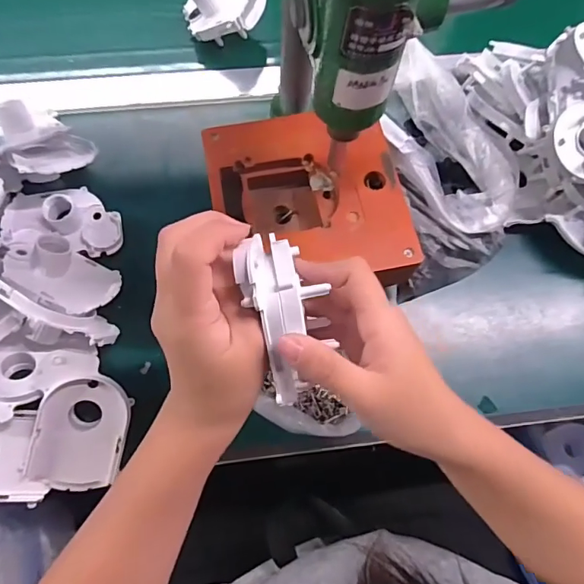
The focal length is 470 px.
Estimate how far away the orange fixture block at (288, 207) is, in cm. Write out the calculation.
Edge pixels: (210, 198), (405, 198)
Physical size ≈ 16.1 cm
Size in pixels = 405 - 210 = 195 px
Distance = focal length · physical size / size in pixels = 470 · 16.1 / 195 = 38.8 cm
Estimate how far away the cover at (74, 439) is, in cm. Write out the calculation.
Edge pixels: (96, 374), (70, 490)
Physical size ≈ 9.0 cm
Size in pixels = √((96 - 70)² + (490 - 374)²) = 119 px
Distance = focal length · physical size / size in pixels = 470 · 9.0 / 119 = 35.5 cm
